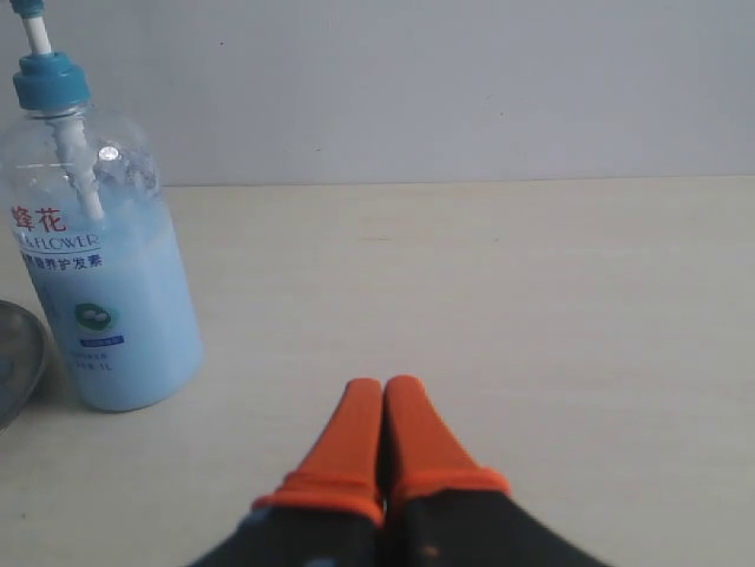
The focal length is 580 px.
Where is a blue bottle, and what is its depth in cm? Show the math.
Pixel: (107, 272)
Edge pixels: (26, 56), (165, 399)
Span in pixels = √((165 - 26)² + (399 - 56)²) = 370 px
Actual span ≈ 22.0 cm
Distance from the camera = focal length × actual span / span in pixels = 580 × 22.0 / 370 = 34.5 cm
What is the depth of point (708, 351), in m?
0.41
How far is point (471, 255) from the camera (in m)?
0.54
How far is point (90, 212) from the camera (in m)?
0.32
